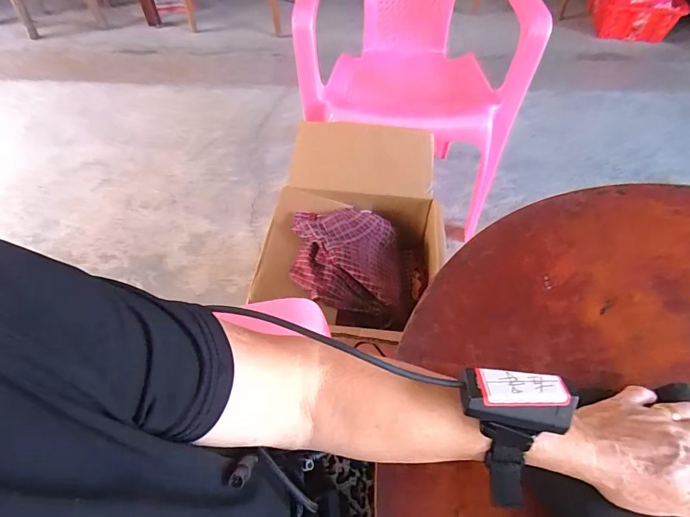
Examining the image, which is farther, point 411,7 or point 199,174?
point 199,174

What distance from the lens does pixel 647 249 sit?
500 mm

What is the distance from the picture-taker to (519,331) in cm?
44.6

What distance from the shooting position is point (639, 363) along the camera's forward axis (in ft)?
1.38

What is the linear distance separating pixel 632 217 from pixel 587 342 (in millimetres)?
215

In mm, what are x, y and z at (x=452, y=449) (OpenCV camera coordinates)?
(78, 138, 290)

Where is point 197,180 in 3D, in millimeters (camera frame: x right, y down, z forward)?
(-479, -253, 1299)

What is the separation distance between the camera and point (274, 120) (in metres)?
1.45

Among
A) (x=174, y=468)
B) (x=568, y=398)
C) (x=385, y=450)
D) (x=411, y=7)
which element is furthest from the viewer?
(x=411, y=7)

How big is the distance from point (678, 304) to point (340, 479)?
42.3 centimetres

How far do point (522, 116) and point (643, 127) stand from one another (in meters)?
0.45

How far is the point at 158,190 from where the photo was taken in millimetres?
1255

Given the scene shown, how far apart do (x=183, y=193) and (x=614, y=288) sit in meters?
1.17

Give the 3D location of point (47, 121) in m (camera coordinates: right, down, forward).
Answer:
(-1.081, -0.497, 1.454)

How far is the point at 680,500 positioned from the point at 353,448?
0.23 m

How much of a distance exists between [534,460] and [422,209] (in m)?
0.61

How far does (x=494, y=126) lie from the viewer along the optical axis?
0.90 meters

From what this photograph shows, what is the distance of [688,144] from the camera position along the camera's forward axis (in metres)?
1.38

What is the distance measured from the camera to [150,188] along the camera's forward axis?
49.77 inches

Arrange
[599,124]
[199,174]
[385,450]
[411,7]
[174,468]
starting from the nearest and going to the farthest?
[174,468]
[385,450]
[411,7]
[199,174]
[599,124]

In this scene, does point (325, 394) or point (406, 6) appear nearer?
point (325, 394)

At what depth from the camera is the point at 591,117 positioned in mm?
1471

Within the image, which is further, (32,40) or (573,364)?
(32,40)
